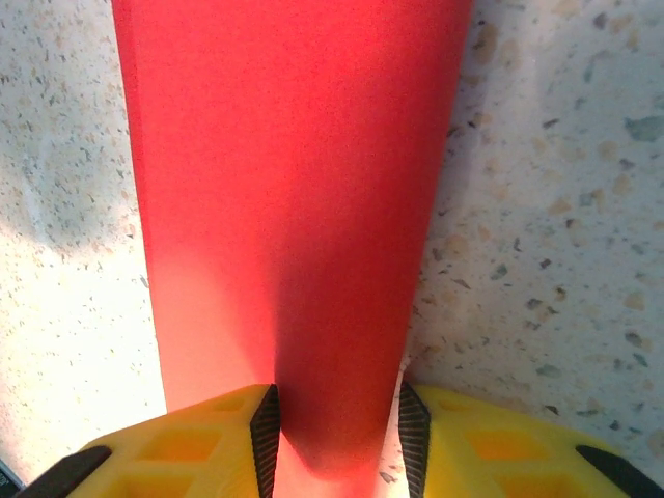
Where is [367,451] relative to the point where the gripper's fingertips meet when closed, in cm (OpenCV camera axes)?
(0.7, 1.4, 0.6)

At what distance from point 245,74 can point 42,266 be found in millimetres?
155

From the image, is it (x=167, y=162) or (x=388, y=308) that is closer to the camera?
(x=388, y=308)

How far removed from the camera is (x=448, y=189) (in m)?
0.074

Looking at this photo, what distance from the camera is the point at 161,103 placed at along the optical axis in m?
0.102

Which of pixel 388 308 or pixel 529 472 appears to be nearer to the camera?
pixel 529 472

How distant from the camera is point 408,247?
0.074 m

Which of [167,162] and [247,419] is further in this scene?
[167,162]

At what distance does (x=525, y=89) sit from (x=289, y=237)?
0.049 meters

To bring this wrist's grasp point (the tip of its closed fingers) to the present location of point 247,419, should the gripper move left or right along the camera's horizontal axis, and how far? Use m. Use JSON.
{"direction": "left", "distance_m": 0.017}

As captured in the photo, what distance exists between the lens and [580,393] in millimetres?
72

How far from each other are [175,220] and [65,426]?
0.645ft

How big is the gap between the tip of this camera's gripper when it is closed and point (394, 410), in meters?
0.014

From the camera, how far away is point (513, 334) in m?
0.076

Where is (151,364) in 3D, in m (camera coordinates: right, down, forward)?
(-0.069, 0.042, 0.153)

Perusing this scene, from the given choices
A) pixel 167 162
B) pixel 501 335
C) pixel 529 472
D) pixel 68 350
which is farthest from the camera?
pixel 68 350

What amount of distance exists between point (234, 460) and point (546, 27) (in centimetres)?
7.9

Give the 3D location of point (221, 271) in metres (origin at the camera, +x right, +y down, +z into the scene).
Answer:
(-0.029, 0.005, 0.106)

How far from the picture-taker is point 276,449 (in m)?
0.096

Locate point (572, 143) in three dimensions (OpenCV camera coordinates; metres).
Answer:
(0.036, -0.017, 0.061)

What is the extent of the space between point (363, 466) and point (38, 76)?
0.157 m

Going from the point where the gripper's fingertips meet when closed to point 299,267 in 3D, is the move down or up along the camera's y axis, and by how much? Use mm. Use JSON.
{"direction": "up", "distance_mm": 32}

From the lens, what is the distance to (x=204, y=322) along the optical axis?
120 millimetres

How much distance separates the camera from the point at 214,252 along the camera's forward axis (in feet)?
0.345

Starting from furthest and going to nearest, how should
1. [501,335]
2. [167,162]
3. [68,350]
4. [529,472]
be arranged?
[68,350]
[167,162]
[501,335]
[529,472]

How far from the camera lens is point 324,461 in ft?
0.333

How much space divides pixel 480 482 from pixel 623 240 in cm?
4.2
